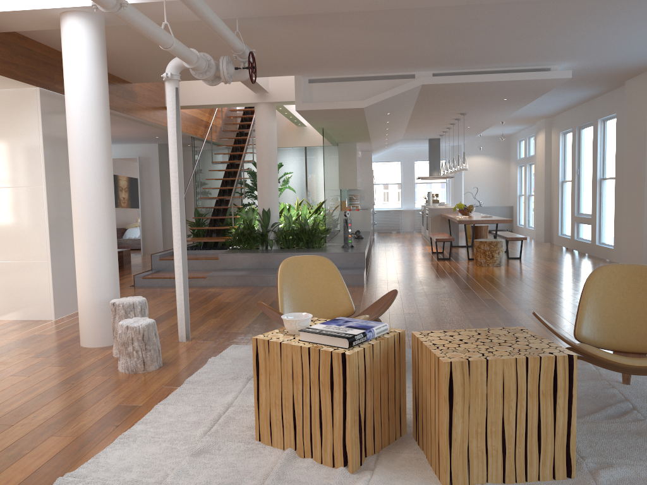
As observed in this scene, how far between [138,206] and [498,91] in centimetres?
774

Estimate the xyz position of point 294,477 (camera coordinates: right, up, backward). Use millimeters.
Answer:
(-120, -981, -2336)

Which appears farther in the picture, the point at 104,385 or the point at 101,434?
the point at 104,385

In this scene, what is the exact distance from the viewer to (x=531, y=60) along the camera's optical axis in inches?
262

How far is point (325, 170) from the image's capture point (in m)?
9.26

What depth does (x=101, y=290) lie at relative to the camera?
448 centimetres

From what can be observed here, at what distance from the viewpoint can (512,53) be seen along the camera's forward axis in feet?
20.6

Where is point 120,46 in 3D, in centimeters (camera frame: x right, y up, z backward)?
(-203, 196, -561)

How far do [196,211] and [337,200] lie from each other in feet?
10.6

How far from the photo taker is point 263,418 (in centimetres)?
263

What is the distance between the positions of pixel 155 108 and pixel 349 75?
2927 millimetres

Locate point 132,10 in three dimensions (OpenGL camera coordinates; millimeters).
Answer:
(-1093, 1328, -3205)

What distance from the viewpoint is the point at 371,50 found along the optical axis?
19.7 ft

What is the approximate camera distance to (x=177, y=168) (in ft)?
15.0

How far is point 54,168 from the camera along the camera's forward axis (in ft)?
18.4

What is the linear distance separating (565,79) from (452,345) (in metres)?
5.72

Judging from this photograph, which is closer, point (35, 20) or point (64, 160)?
point (35, 20)

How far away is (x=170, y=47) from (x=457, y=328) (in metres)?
3.19

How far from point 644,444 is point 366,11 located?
3760 millimetres

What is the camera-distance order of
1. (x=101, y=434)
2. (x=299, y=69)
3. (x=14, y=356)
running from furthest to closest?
(x=299, y=69) → (x=14, y=356) → (x=101, y=434)

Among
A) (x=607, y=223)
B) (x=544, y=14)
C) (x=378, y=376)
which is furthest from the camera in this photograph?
(x=607, y=223)

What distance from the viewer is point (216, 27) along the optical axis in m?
3.98

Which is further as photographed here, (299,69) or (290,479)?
(299,69)
